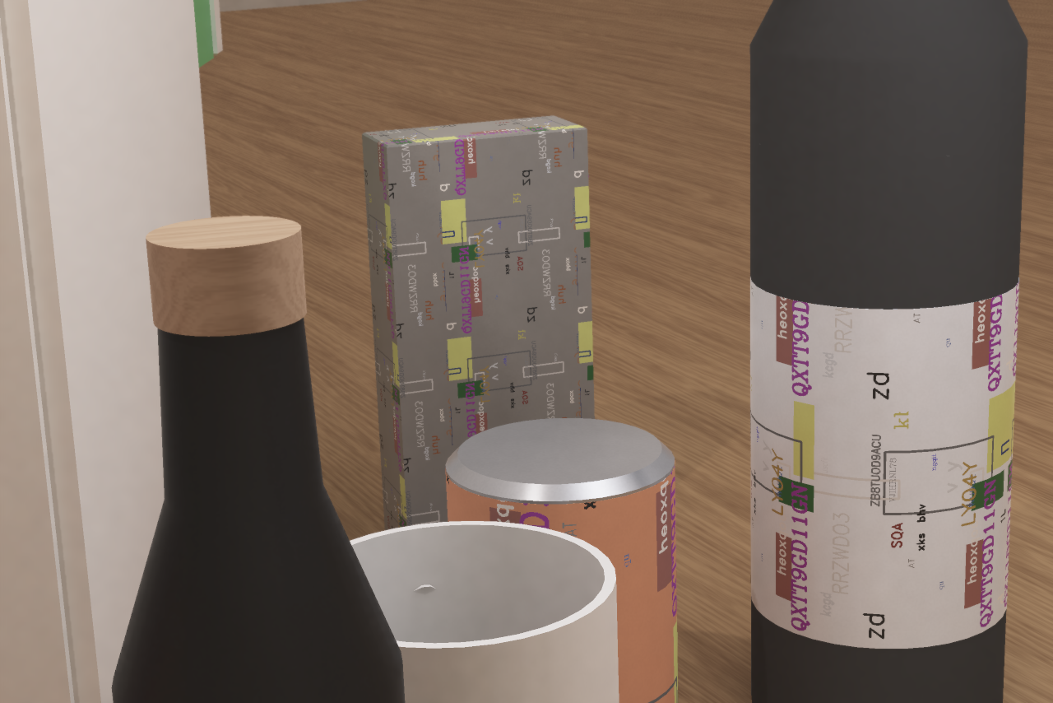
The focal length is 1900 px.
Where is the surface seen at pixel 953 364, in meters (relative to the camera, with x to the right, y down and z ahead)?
(0.134, 0.004, 0.598)

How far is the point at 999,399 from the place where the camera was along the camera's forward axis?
61.4 centimetres

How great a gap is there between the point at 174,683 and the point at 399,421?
41.0cm

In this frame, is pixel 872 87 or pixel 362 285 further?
pixel 362 285

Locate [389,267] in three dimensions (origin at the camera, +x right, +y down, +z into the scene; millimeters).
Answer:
(-55, -34, 762)

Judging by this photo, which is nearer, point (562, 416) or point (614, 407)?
point (562, 416)

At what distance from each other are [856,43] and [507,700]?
0.762ft

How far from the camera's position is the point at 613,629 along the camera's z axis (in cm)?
49.6

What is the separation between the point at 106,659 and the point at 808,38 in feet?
0.920

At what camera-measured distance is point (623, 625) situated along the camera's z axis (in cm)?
59.2

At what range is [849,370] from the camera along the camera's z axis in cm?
59.9

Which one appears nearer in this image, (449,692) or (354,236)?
(449,692)

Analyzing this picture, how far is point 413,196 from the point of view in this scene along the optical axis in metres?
0.752

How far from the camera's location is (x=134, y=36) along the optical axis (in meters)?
0.598

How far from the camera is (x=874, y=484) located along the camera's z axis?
60.7cm

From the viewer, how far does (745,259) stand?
4.384 feet

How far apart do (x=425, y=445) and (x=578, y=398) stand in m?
0.069

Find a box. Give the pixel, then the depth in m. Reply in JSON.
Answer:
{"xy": [474, 291], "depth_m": 0.771}
